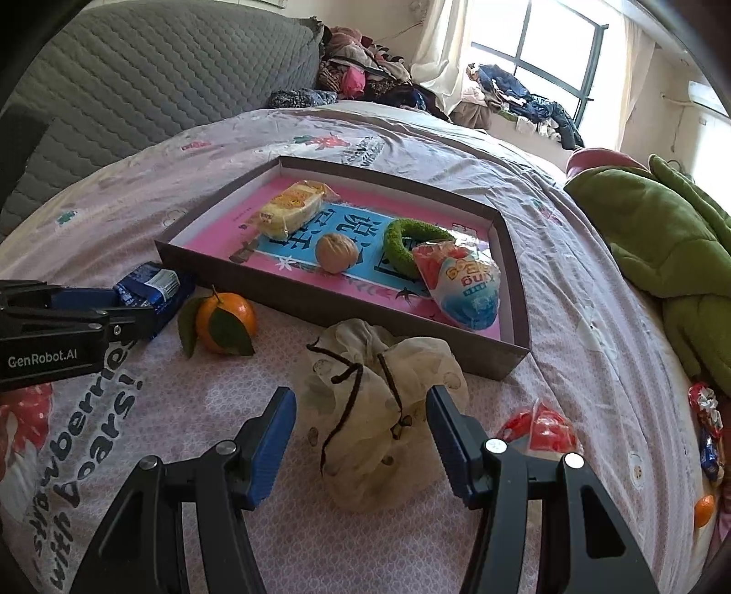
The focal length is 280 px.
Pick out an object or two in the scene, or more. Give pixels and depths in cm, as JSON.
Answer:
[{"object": "cream drawstring pouch", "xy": [375, 402], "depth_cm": 10.1}]

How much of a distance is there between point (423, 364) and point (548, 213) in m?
0.480

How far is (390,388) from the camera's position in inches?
4.21

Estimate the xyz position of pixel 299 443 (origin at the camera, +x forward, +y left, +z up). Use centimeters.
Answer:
(12.2, 3.0, -5.9)

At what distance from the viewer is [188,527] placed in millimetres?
80

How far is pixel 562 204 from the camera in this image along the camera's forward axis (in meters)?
0.445

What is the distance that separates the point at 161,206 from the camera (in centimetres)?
25.8

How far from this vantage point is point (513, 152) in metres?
0.927

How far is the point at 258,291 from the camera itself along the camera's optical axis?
0.589 feet

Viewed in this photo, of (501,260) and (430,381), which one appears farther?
(501,260)

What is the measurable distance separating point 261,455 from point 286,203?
226mm

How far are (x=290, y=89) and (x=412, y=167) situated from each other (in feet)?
3.747

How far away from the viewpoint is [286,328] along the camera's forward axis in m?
0.176

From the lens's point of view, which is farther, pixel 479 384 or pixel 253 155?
pixel 253 155

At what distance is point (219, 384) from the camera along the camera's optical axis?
13.9 centimetres

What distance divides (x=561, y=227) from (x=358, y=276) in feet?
1.350

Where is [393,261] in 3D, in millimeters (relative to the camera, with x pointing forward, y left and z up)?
(228, -25, 48)

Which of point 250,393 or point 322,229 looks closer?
point 250,393
